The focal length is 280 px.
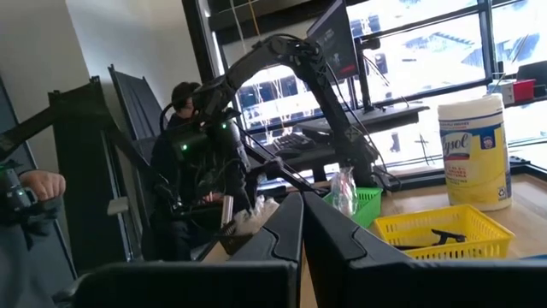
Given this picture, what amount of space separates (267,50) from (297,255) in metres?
0.571

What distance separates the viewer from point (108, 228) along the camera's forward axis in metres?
2.365

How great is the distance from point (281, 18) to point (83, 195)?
2.771 m

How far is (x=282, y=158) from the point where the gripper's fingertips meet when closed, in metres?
0.999

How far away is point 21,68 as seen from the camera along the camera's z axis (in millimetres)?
2549

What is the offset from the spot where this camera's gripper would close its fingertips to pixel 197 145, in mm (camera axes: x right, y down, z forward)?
(-162, -36, 403)

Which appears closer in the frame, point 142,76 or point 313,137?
point 313,137

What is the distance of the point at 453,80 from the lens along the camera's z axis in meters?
3.149

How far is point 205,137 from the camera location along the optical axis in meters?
0.521

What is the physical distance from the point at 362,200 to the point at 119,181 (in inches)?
95.62

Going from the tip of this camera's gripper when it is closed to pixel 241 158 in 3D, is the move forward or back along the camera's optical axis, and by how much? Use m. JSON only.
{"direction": "forward", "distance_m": 0.428}

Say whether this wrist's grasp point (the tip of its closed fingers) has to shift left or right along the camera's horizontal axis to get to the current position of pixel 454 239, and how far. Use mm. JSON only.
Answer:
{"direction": "right", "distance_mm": 254}

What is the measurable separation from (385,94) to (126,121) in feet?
9.298

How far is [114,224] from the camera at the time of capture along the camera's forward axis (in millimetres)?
2362

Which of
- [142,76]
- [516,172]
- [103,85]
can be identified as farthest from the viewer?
[142,76]

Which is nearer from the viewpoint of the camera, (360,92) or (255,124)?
(360,92)

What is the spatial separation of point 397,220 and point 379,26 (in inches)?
132.55

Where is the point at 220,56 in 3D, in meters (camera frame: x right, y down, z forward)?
(-0.746, -1.237, 3.502)

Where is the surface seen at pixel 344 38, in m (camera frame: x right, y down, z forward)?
(0.272, -0.483, 1.146)

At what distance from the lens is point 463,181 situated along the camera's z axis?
0.521 meters

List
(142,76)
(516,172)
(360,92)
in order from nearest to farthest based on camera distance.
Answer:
(516,172) < (360,92) < (142,76)

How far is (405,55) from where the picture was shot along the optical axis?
3.233 metres

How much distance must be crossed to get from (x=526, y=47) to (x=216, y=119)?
3759 mm

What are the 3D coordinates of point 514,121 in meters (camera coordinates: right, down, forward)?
(2.424, -0.346, 2.826)

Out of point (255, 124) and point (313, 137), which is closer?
point (313, 137)

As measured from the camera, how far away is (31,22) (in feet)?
8.146

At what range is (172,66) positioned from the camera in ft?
10.499
